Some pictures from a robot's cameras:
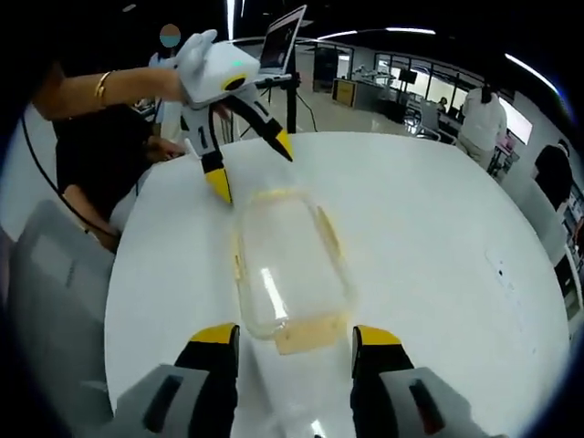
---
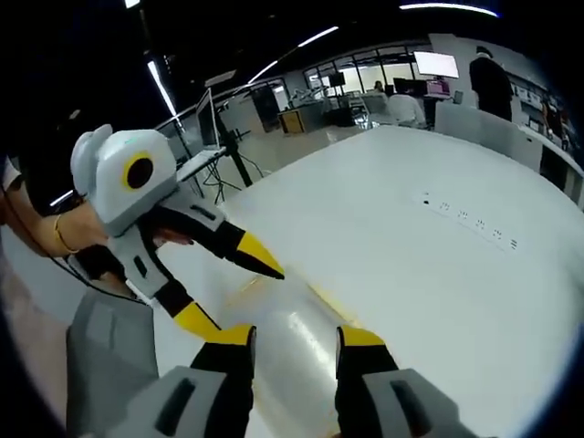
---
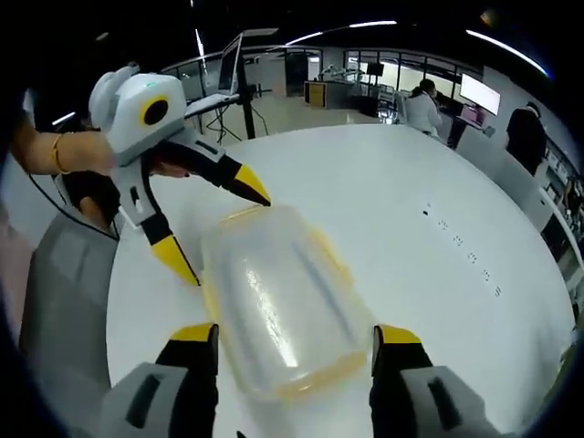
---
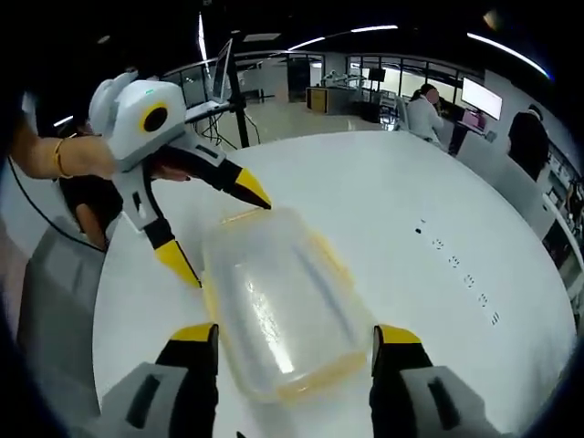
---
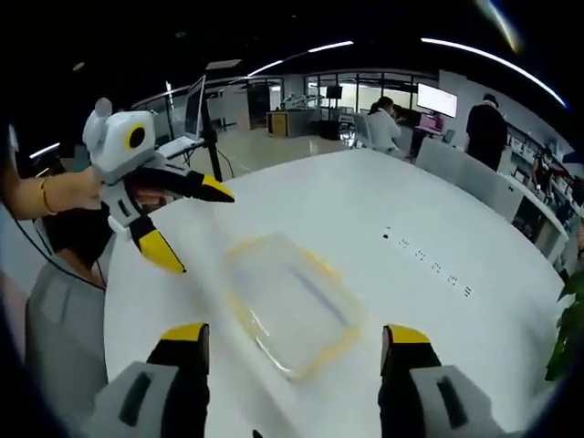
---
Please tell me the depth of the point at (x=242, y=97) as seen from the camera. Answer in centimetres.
455.6 cm from the camera.
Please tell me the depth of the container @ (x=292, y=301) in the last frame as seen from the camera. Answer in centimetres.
Somewhere near 26.8 cm.
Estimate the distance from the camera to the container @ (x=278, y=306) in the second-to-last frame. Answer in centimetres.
19.3 cm from the camera.
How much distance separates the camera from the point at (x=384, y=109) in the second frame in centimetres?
I'd estimate 161.3 cm.
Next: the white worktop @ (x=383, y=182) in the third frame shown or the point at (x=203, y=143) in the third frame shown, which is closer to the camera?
It's the point at (x=203, y=143) in the third frame shown.
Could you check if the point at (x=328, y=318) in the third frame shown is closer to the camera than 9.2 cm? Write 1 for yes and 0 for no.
0
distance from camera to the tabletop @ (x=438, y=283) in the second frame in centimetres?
The tabletop @ (x=438, y=283) in the second frame sits about 19.9 cm away.
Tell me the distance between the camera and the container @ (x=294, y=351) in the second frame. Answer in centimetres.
Roughly 20.2 cm.
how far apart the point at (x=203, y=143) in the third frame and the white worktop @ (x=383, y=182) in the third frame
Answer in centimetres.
That's roughly 35.4 cm.
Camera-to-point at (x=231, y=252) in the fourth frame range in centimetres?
Somewhere near 24.0 cm.
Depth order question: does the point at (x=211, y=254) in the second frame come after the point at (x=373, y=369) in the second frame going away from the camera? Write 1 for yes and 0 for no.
1
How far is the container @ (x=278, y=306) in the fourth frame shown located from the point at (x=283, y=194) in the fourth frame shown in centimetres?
It's about 22.8 cm.
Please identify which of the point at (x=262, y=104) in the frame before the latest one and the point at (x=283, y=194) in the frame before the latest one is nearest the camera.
Should be the point at (x=283, y=194) in the frame before the latest one.
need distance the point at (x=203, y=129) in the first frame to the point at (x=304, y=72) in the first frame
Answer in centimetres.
About 589.4 cm.
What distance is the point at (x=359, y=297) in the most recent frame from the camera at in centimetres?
Approximately 26.7 cm.
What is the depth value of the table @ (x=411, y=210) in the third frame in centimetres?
I'd say 31.1 cm.
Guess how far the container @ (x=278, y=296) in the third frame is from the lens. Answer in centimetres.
It's about 20.2 cm away.
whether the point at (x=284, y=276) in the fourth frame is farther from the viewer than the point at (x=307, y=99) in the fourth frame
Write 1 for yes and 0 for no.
0
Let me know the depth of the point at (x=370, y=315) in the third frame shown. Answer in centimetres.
The camera is 19.1 cm from the point at (x=370, y=315) in the third frame shown.
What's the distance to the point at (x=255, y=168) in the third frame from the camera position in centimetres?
Around 42.6 cm.
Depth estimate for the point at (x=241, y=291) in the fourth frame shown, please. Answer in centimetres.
That's 20.6 cm.
